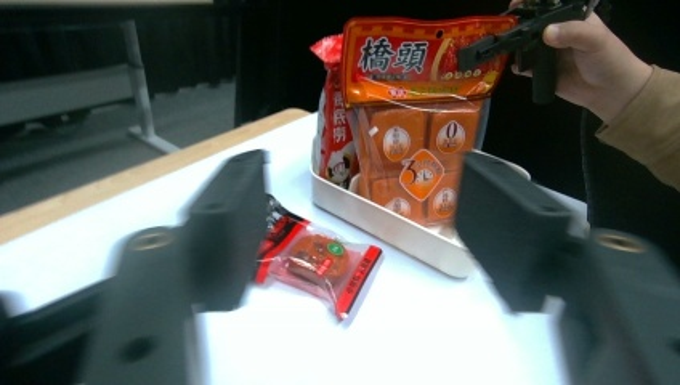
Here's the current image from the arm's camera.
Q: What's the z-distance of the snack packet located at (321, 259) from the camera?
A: The depth is 34.2 cm.
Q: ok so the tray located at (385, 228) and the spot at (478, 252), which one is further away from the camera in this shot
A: The tray located at (385, 228) is the farther one.
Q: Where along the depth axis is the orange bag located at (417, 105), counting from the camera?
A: 37.4 cm from the camera.
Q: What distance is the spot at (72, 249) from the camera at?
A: I'd estimate 34.0 cm.
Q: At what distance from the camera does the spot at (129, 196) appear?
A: I'd say 42.0 cm.
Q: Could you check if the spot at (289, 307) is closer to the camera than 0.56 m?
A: yes
